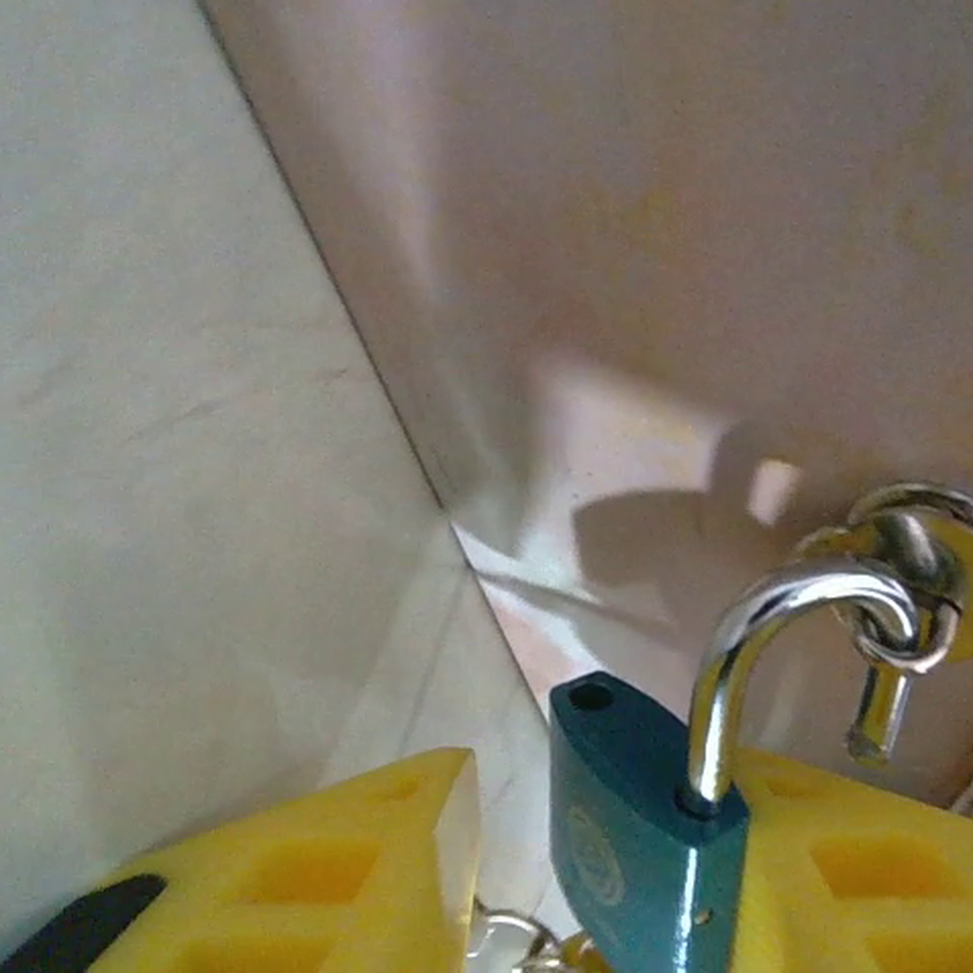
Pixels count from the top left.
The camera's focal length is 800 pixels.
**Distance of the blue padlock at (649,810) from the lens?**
About 70 mm

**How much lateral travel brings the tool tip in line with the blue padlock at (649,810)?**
5 mm right

